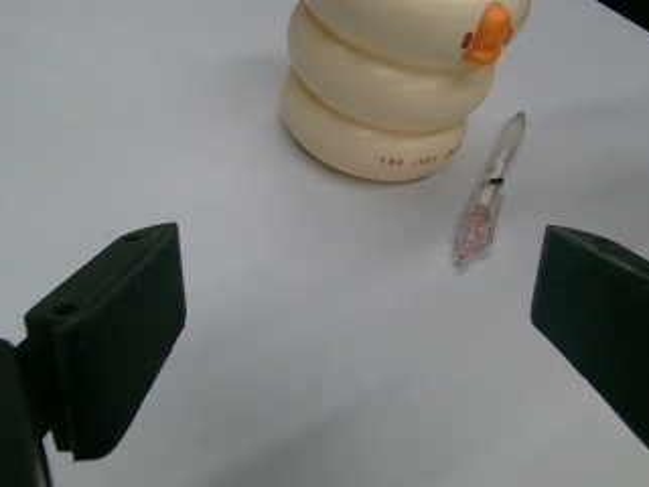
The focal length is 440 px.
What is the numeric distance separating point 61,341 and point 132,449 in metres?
0.085

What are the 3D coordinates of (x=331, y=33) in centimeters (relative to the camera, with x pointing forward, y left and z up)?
(18.3, -0.3, 8.8)

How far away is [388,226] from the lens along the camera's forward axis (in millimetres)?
210

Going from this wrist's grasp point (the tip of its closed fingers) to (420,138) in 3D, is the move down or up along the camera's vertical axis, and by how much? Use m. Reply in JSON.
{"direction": "up", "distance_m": 0.055}

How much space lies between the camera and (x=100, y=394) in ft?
0.224

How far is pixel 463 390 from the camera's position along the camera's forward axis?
0.164m

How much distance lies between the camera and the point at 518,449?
153mm

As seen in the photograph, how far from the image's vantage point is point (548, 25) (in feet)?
1.368

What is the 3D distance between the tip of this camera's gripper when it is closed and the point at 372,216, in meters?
0.102

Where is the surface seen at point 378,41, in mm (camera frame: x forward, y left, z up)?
(170, -21, 78)

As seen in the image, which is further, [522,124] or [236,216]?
[522,124]

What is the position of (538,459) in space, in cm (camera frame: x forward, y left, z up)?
(15.2, -7.5, -7.6)

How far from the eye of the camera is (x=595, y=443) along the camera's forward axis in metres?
0.160

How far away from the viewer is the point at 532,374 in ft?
0.570

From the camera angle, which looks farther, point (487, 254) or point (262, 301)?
point (487, 254)

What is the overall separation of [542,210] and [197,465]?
0.211m

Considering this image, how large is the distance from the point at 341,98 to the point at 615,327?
0.476 feet

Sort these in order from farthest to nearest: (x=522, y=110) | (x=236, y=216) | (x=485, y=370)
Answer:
(x=522, y=110)
(x=236, y=216)
(x=485, y=370)

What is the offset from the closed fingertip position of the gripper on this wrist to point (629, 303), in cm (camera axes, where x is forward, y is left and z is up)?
(-3.5, -4.3, -0.4)

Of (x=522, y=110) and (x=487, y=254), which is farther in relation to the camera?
(x=522, y=110)

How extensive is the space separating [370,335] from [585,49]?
1.246 ft

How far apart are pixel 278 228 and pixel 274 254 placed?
0.59 inches

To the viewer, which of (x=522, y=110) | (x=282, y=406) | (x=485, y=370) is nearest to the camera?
(x=282, y=406)

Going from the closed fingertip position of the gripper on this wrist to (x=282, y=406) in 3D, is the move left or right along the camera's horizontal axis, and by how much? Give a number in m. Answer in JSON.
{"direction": "left", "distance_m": 0.026}

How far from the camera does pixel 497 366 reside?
0.173 meters

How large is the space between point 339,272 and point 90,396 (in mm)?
128

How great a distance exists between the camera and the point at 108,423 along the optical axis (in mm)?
70
